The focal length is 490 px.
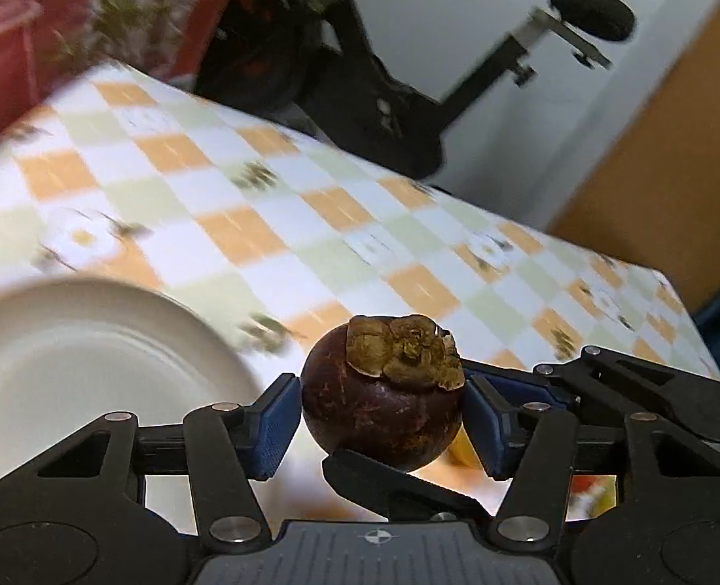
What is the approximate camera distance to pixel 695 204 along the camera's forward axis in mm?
628

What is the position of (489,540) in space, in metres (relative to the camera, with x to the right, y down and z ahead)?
(0.018, 0.036, 0.063)

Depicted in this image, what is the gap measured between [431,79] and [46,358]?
124.6cm

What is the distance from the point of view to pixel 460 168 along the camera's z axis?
135.8cm

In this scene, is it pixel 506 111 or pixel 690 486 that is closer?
pixel 690 486

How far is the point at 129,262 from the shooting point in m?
0.294

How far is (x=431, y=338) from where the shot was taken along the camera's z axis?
143mm

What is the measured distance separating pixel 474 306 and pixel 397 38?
106.0 cm

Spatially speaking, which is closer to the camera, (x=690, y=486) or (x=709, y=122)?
(x=690, y=486)

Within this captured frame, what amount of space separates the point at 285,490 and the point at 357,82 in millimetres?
1011

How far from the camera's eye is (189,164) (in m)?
0.385

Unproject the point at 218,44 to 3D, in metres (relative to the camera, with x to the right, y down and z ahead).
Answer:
(-0.364, -0.621, 1.092)

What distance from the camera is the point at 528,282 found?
1.621ft

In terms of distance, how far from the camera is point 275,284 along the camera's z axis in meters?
0.340

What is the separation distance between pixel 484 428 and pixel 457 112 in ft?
3.286

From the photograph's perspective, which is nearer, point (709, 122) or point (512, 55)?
point (709, 122)

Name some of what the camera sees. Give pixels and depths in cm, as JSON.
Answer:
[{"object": "plate", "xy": [61, 370], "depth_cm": 22.0}, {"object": "checked table", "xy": [232, 213], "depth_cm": 36.9}]

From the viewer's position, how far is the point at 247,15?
40.49 inches
